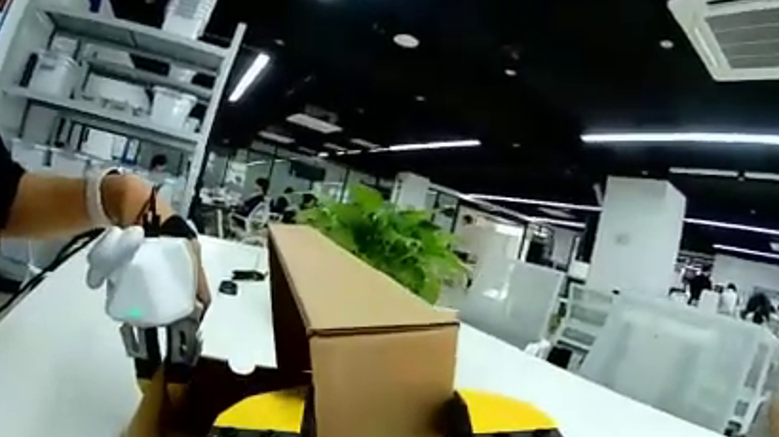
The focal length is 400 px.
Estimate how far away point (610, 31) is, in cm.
223.6
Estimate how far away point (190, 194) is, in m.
2.23
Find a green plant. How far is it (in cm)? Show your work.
Position in the image: (399, 242)
Endpoints: (339, 202), (460, 277)
Apparent size = √((460 − 339)² + (277 − 202)²) = 142 px
Real size ≈ 29.5 cm
Depth = focal length × real size / apparent size = 400 × 29.5 / 142 = 83.1 cm
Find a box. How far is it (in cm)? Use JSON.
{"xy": [361, 346], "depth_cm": 9.8}
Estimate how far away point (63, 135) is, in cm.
321.3
